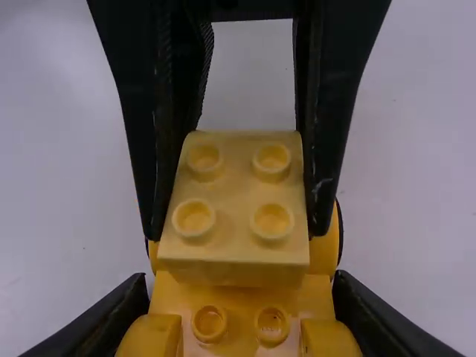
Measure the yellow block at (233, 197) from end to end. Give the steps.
Actual size ≈ 4.1 cm
Endpoints: (233, 132), (233, 285)
Size in the image = 285 − 132 = 153 px
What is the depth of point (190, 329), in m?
0.078
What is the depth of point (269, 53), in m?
0.199
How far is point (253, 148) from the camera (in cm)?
7.9
